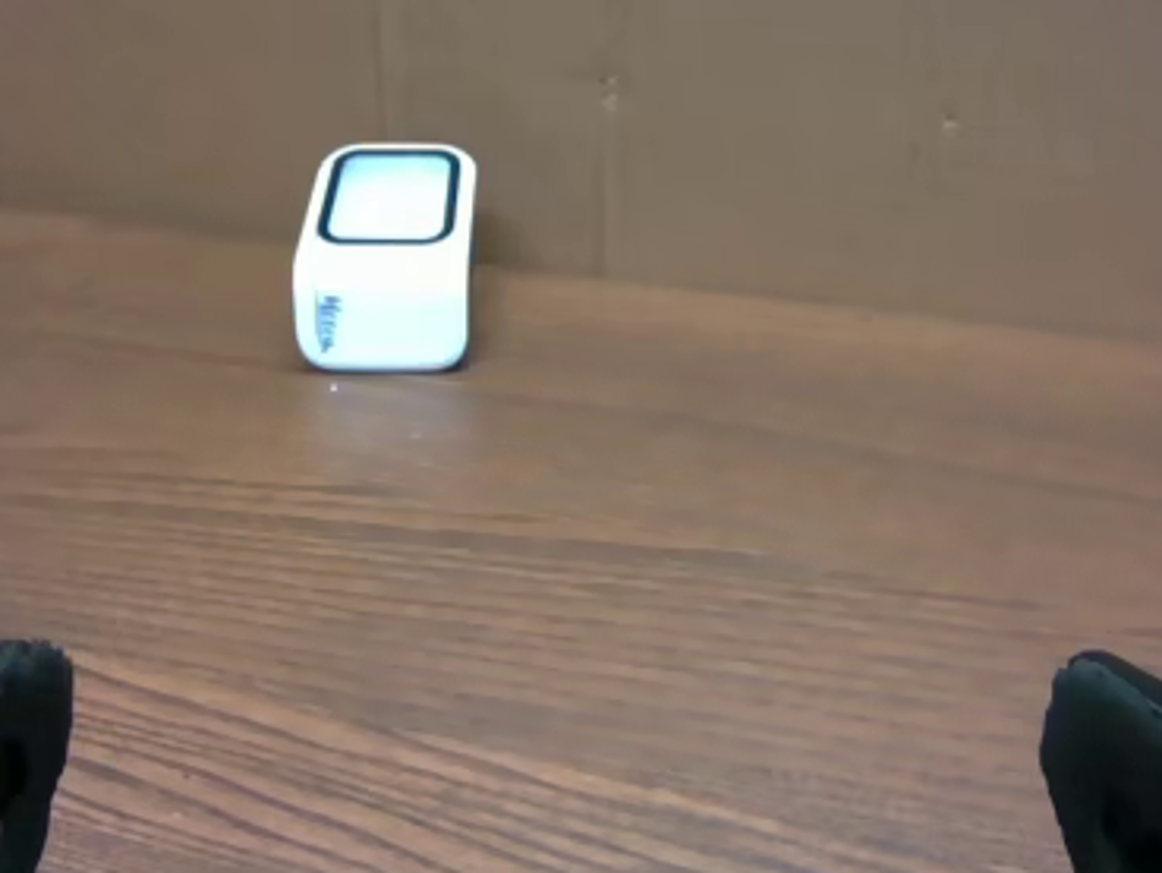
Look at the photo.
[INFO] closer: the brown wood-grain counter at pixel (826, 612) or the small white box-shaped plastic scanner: The brown wood-grain counter
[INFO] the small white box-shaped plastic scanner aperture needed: 9cm
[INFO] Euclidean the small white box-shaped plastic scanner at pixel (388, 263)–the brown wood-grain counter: 27cm
